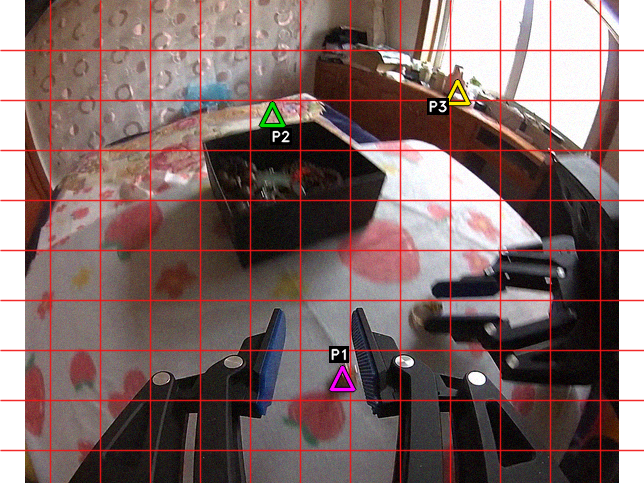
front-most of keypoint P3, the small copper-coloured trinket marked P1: the small copper-coloured trinket marked P1
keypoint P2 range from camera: 113.3 centimeters
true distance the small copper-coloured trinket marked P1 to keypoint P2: 127.5 centimeters
